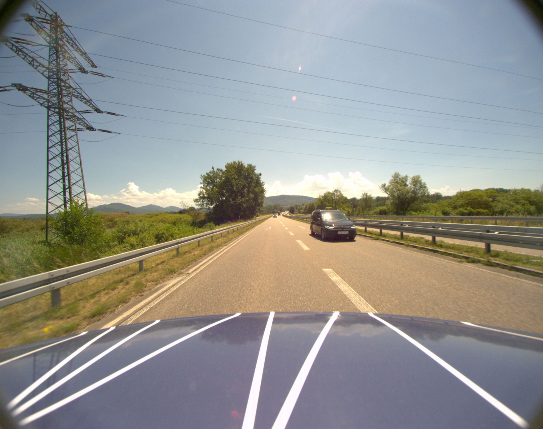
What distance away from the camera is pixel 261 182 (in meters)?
53.4

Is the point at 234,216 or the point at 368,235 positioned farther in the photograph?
the point at 234,216

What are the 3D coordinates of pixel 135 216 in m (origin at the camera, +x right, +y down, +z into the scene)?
(-28.88, 0.00, 40.19)

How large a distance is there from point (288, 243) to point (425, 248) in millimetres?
6286

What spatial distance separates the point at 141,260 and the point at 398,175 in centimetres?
5490

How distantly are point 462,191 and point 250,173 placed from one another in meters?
44.8

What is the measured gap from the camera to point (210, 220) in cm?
4749

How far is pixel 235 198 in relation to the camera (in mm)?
49073

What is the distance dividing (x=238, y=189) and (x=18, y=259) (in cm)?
4246

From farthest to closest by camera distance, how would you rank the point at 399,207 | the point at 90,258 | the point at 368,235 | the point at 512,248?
the point at 399,207
the point at 368,235
the point at 90,258
the point at 512,248

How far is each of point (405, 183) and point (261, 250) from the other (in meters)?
49.7

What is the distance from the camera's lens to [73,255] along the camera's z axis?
8171 millimetres

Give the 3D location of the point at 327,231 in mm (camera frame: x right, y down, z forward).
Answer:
(3724, 1039, 12898)

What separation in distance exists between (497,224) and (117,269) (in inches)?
1115

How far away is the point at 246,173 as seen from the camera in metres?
56.1

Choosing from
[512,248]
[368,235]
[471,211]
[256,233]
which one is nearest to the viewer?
[512,248]

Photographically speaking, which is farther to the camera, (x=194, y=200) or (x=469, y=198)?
(x=194, y=200)

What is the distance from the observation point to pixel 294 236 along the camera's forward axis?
14.4m

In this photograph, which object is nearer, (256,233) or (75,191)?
(256,233)

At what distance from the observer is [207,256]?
775 centimetres

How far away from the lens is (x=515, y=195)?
3058 centimetres

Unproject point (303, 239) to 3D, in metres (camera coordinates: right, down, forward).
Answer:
(2.04, 1.48, 12.46)

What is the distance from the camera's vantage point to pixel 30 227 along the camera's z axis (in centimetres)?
3012
